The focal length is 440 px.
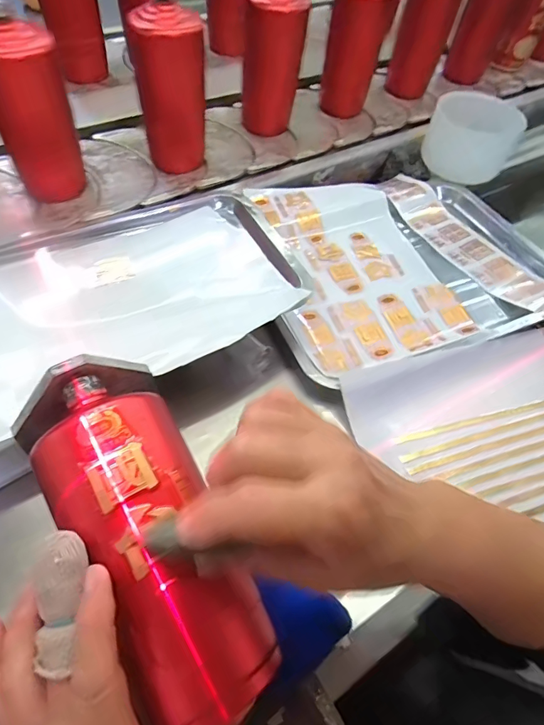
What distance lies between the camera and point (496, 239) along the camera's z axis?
570 millimetres

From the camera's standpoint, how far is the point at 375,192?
60.7 cm

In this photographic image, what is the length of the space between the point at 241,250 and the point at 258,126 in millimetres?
286

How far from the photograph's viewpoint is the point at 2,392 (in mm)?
344

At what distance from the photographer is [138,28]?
1.518 ft

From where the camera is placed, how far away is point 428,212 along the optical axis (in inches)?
23.49

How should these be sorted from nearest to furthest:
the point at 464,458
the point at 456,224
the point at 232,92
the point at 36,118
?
the point at 464,458, the point at 36,118, the point at 456,224, the point at 232,92

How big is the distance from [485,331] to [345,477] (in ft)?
1.230

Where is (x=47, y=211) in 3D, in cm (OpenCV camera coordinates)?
(-27.1, -18.3, 52.5)

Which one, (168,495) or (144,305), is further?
(144,305)

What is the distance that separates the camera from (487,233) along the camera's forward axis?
0.584m

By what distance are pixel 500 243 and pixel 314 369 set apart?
0.326 m

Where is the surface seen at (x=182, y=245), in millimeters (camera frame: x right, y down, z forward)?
(-95, -124, 465)

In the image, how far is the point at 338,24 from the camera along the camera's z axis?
2.037 feet

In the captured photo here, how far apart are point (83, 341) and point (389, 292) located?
330 millimetres

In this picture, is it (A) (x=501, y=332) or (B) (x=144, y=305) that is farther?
(A) (x=501, y=332)

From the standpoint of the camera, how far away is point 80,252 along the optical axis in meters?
0.444

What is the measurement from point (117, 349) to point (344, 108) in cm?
57.2

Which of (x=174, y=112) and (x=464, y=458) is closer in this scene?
(x=464, y=458)

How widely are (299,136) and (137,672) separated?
2.212ft

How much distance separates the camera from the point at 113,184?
0.564m

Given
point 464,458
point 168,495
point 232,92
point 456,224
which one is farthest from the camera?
point 232,92

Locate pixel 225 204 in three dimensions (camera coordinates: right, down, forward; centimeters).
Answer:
(-5.3, -17.9, 49.6)
